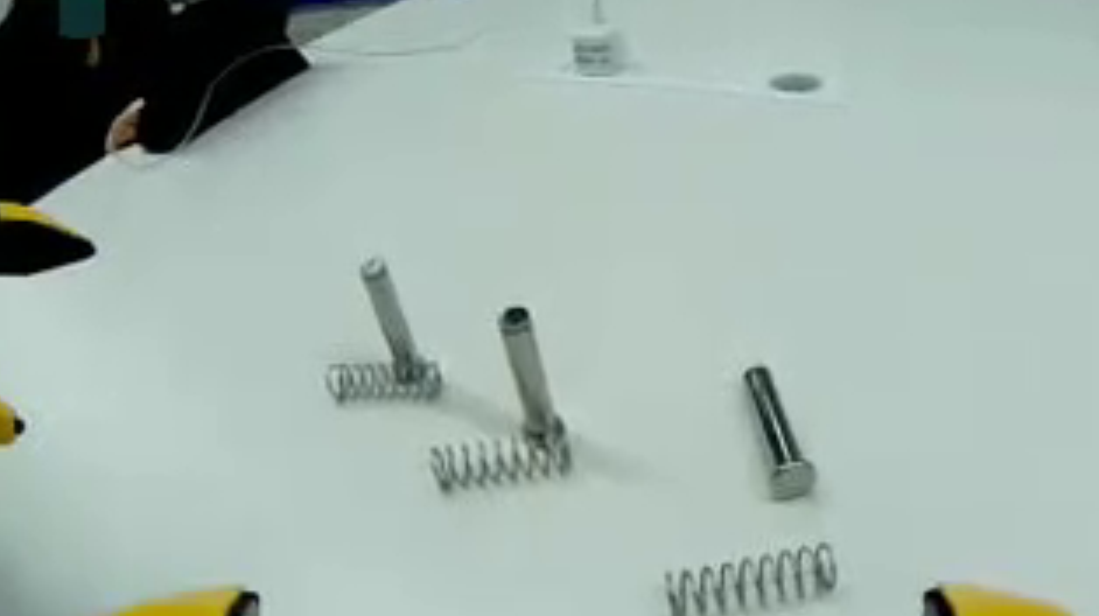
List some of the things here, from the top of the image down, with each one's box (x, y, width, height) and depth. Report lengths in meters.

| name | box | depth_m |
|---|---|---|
| silver metal pin | [360, 259, 64, 119] | 0.293 |
| silver metal pin | [500, 304, 64, 140] | 0.272 |
| metal spring | [326, 360, 118, 42] | 0.315 |
| silver metal pin | [742, 364, 74, 136] | 0.230 |
| metal spring | [430, 430, 140, 64] | 0.269 |

